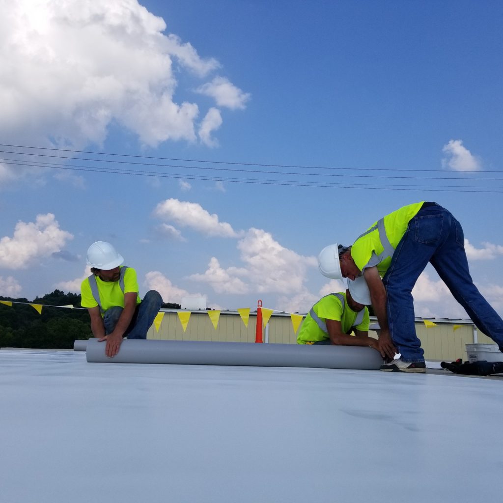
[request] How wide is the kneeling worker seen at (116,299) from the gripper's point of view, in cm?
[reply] Close to 53.7 cm.
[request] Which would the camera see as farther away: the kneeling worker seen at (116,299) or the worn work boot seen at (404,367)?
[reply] The kneeling worker, it's more distant.
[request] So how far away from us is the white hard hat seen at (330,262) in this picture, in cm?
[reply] 463.7 cm, roughly.
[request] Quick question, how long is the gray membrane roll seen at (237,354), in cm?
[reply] Looks like 194.3 cm.
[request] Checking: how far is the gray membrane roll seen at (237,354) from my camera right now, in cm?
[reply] It's roughly 432.3 cm from the lens.
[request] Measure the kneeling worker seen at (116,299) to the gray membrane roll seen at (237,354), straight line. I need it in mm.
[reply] 1117 mm or so.
